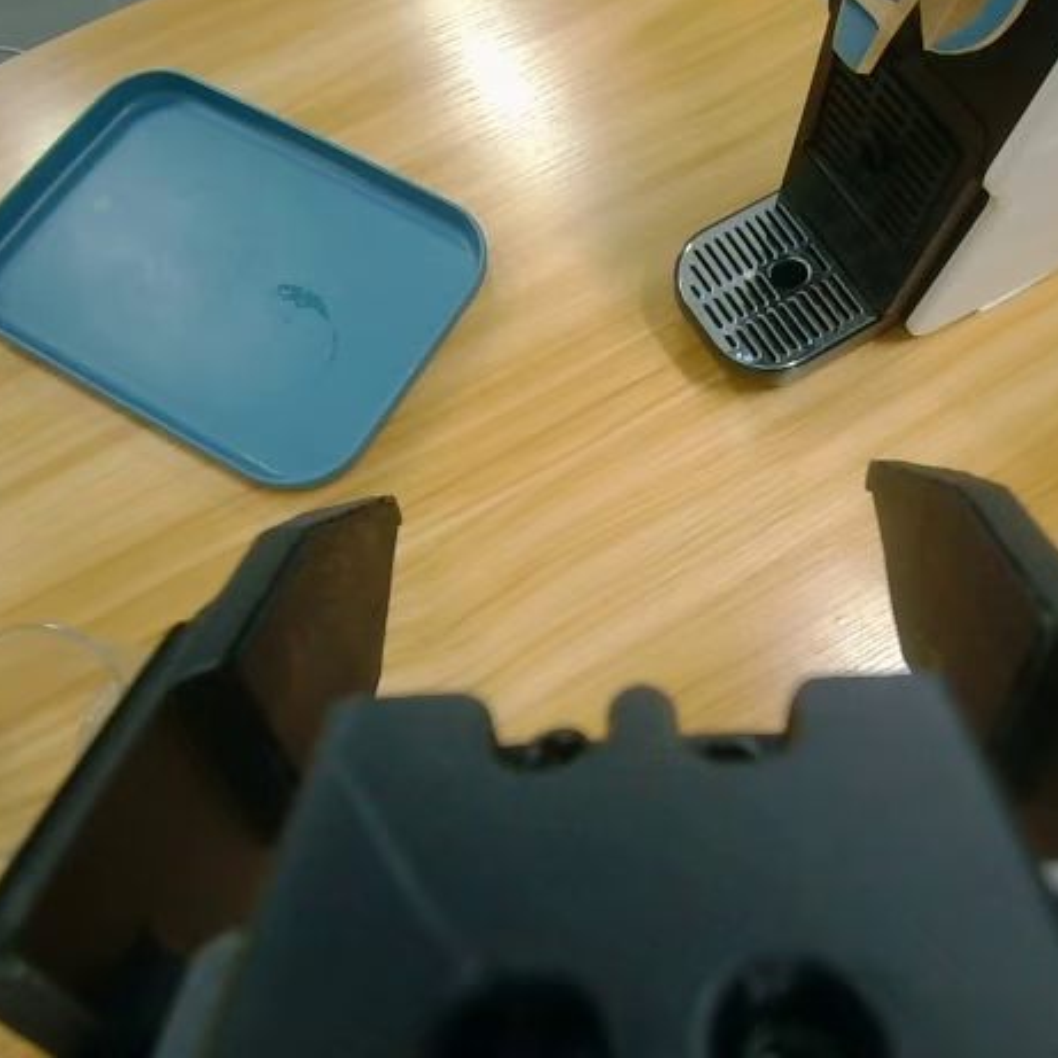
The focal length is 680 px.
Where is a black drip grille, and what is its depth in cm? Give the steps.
Pixel: (769, 324)
Edges: (716, 225), (811, 357)
Size in the image = sqrt((811 - 716)^2 + (357 - 225)^2) = 163 px
Real size ≈ 8.0 cm
Distance = focal length * real size / size in the image = 680 * 8.0 / 163 = 33.4 cm
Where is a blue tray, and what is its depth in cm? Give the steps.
Pixel: (237, 278)
Edges: (137, 414), (296, 130)
Size in the image = sqrt((296 - 137)^2 + (414 - 130)^2) = 325 px
Real size ≈ 17.3 cm
Distance = focal length * real size / size in the image = 680 * 17.3 / 325 = 36.2 cm
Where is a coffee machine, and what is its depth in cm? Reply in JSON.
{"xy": [1008, 106], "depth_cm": 20.9}
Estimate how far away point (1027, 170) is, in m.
0.231
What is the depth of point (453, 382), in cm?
33.1
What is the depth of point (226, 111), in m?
0.365
